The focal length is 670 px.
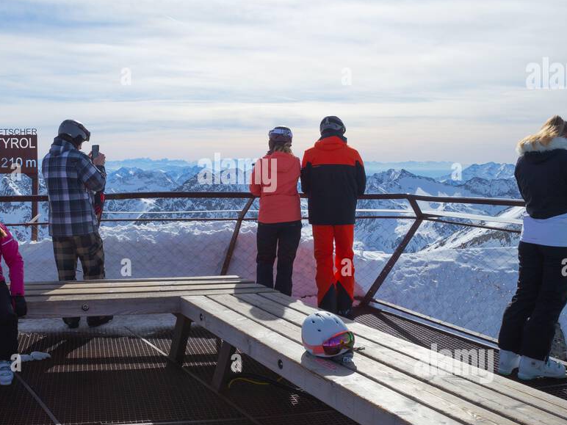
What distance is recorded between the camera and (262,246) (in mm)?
6168

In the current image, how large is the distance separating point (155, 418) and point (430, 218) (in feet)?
11.6

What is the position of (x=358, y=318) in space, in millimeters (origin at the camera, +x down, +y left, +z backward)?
(1005, -704, -6405)

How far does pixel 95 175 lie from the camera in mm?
5607

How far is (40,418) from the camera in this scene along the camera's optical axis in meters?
3.77

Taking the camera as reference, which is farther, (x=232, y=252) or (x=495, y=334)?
(x=495, y=334)

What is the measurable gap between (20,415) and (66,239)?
7.14 ft

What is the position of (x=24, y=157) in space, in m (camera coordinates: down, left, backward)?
(-1.03, 4.83, -12.22)

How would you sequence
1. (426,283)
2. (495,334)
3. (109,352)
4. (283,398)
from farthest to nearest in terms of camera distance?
(495,334)
(426,283)
(109,352)
(283,398)

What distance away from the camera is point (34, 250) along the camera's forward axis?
758 centimetres

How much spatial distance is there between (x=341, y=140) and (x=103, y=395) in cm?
313

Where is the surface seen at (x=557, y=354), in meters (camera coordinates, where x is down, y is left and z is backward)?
(1.51, -2.91, -7.40)

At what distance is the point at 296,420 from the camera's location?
12.8 ft

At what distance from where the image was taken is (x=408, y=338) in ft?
18.5

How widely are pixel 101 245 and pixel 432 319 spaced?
3032mm

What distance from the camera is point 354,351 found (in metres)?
3.41

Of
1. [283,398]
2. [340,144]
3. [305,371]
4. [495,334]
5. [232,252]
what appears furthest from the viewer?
[495,334]

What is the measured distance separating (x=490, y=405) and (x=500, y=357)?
2275mm

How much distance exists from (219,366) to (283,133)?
96.7 inches

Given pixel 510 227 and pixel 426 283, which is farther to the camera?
pixel 426 283

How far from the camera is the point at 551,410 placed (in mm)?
2632

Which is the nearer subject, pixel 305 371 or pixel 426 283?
pixel 305 371

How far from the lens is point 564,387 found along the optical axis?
4.52m
